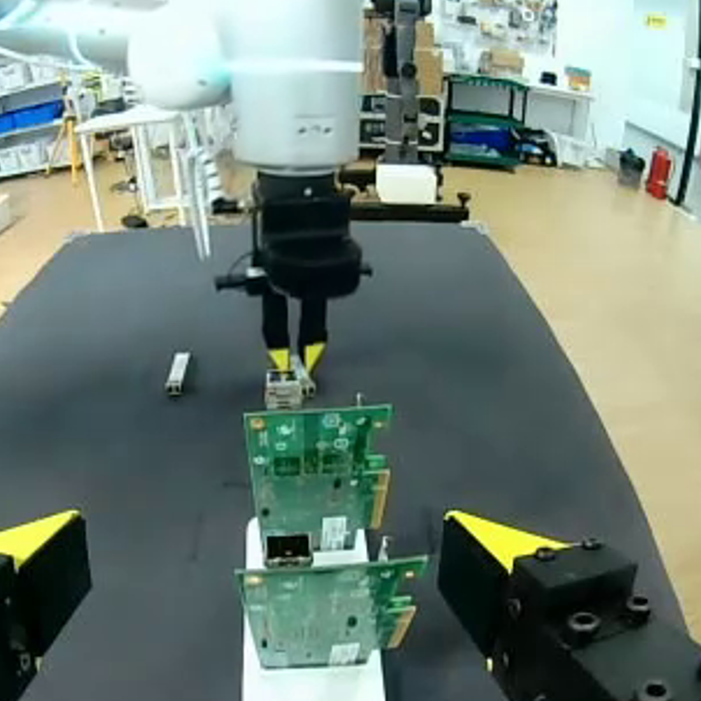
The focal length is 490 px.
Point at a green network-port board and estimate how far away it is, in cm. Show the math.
Position in the image: (321, 486)
Edges: (253, 489), (389, 481)
Size in the image = √((389 − 253)² + (489 − 481)²) = 136 px
Real size ≈ 6.8 cm
Distance from the camera = focal length × real size / size in the image = 490 × 6.8 / 136 = 24.5 cm
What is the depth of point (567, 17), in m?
2.968
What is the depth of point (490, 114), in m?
3.377
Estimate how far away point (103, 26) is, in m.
0.323
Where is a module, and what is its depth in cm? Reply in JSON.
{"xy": [316, 613], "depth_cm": 17.2}
